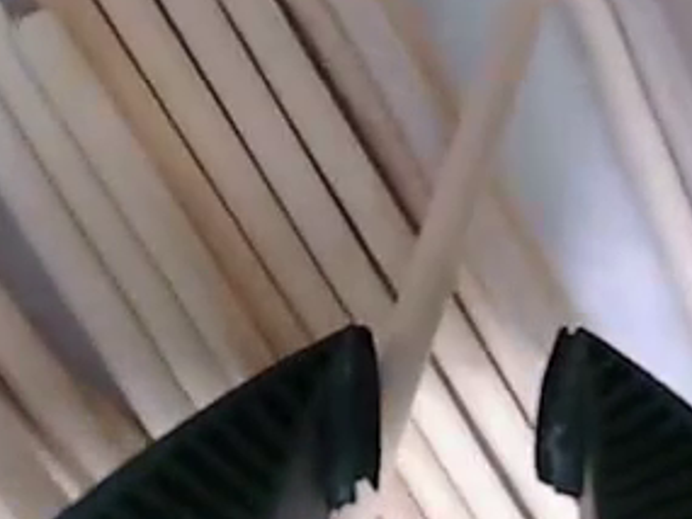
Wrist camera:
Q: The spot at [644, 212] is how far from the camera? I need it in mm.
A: 141 millimetres.
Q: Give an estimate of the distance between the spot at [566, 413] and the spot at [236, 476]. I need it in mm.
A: 36 millimetres.
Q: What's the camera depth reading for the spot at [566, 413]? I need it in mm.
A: 118 millimetres.
